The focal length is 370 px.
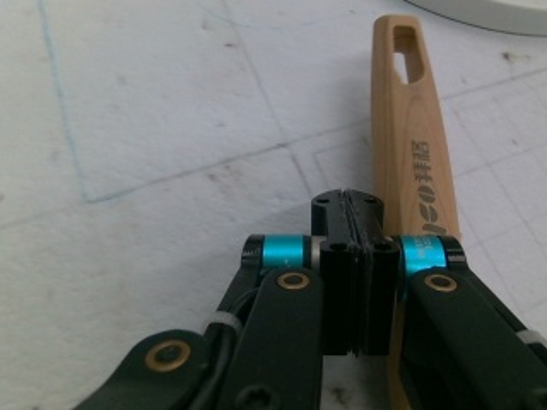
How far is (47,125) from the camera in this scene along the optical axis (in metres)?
0.126

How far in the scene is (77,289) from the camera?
10.6 cm

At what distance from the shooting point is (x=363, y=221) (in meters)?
0.082

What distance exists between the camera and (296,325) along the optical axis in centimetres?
5.8

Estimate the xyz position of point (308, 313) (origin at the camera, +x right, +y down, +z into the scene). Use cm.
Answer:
(0.6, 1.8, 6.0)

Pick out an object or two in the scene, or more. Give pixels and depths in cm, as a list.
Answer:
- handle [416, 146]: 10.0 cm

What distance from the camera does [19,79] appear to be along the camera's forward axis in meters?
0.133

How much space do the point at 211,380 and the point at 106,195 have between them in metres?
0.080

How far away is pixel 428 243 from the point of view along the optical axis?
0.247 feet

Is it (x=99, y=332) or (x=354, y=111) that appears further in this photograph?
(x=354, y=111)

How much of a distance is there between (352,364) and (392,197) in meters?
0.045

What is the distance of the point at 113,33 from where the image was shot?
0.143 m

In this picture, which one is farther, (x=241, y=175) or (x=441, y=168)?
(x=241, y=175)

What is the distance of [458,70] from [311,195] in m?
0.085

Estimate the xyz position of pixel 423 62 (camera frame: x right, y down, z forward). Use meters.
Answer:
(0.050, -0.048, 0.119)

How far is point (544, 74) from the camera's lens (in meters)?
0.146

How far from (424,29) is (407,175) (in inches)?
3.84

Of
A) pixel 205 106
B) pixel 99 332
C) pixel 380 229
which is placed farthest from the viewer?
pixel 205 106
